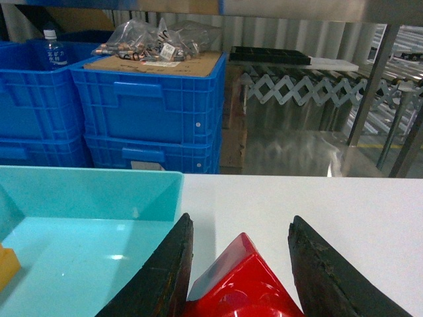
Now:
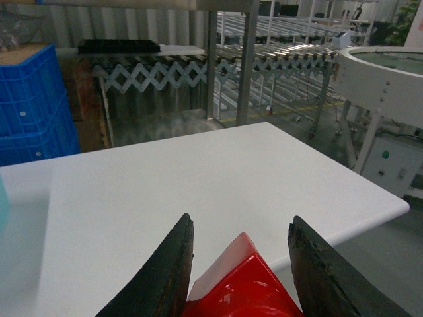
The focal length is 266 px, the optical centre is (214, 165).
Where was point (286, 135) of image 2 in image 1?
out of view
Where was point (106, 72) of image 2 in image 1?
[252, 81]
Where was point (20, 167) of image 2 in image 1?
[185, 178]
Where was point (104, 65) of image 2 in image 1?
[249, 73]
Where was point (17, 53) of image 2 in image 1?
[199, 62]
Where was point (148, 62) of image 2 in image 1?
[293, 74]
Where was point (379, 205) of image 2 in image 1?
out of view
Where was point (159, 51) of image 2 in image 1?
[308, 63]
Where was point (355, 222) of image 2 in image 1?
out of view
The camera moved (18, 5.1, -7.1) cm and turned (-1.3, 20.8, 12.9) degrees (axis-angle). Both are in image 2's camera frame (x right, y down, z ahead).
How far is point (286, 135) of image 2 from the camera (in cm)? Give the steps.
Match in image 1: out of view, so can't triangulate
Depth by eye ~ 82.4 cm
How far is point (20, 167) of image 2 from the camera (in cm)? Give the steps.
Match in image 1: (185, 178)
Lens distortion: small
Corrected for the turn = (185, 178) rotated by (1.3, -20.8, -12.9) degrees = (83, 192)
Disparity in x = 83 - 20 = 63 px
Pixels from centre = 83 - 214 = -131 px
Depth = (focal length * move right - pixels from centre * move ahead) / disparity = (266 * 18 - (-131) * (-7.1)) / 63 = (4788 - 930.1) / 63 = 3857.9 / 63 = 61.2 cm
